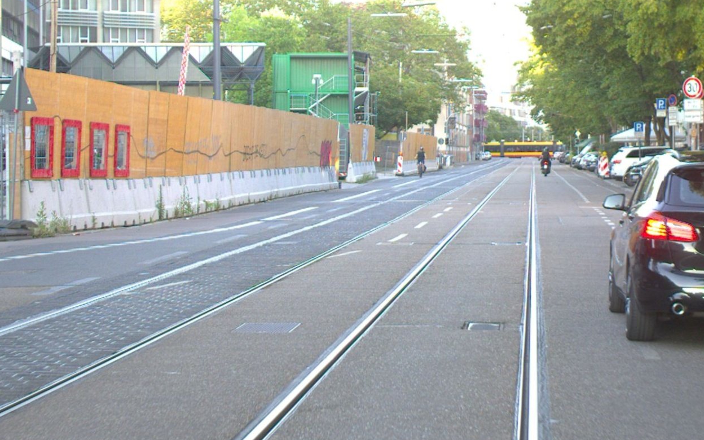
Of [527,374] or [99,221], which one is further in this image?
[99,221]

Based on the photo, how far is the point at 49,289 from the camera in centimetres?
2139

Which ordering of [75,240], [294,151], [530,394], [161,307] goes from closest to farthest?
[530,394], [161,307], [75,240], [294,151]

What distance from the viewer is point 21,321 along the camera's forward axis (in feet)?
57.5

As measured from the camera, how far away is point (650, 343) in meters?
15.3

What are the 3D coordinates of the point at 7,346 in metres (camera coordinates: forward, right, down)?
(15.14, -2.68, 0.98)

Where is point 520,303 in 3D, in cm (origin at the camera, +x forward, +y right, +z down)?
(1900, 165, 82)

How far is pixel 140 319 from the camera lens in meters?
17.5

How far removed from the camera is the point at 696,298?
1485cm

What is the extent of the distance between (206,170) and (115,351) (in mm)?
34888

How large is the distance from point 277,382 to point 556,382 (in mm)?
1812

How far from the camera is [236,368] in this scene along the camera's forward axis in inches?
530

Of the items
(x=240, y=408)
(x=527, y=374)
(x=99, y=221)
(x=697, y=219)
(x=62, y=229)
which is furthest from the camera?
(x=99, y=221)

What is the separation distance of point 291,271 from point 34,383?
11.4 m

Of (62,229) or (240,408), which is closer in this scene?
(240,408)

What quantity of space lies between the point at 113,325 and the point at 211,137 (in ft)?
109

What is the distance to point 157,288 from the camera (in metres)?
21.2

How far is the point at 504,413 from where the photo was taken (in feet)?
36.5

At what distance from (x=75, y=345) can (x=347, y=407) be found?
4.29 meters

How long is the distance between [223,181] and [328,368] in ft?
126

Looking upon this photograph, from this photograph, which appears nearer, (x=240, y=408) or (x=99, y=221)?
(x=240, y=408)

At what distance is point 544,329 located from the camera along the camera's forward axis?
53.7 ft

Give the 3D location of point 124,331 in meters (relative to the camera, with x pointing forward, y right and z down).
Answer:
(16.28, -1.91, 0.93)
